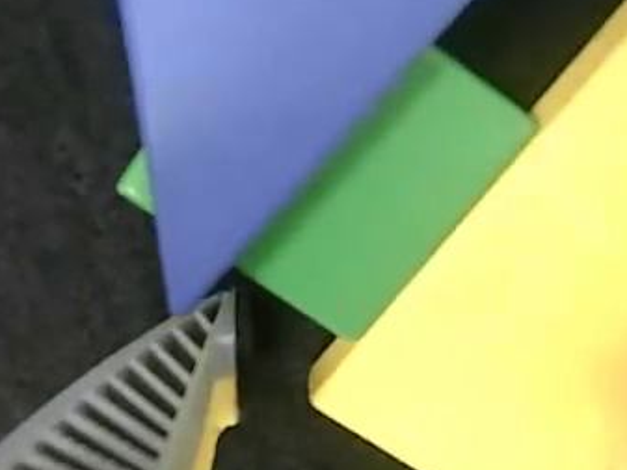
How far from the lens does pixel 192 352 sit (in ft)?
0.345

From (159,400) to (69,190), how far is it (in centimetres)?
2.8

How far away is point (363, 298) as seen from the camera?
0.103 metres

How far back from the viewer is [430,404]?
4.47 inches

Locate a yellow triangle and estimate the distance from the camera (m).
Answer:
[547,288], 0.107 m

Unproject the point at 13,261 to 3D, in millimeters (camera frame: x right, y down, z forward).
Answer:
(-38, 3, 106)

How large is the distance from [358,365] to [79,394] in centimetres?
3.5

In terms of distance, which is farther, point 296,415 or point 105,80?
point 296,415

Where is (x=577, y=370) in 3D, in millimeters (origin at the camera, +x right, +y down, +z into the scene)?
(34, 17, 112)

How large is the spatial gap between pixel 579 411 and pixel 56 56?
0.080 metres

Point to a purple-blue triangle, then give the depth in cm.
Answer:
[309,30], 8.1 cm

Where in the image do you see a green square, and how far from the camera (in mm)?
(371, 195), 97 mm

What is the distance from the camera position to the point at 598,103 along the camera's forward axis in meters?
0.097

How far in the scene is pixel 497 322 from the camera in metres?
0.108

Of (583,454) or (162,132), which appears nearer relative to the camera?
(162,132)

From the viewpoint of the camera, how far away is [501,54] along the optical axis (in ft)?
0.330

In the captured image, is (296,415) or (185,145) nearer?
(185,145)

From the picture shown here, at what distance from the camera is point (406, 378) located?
0.112 metres

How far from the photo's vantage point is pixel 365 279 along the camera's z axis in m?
0.102
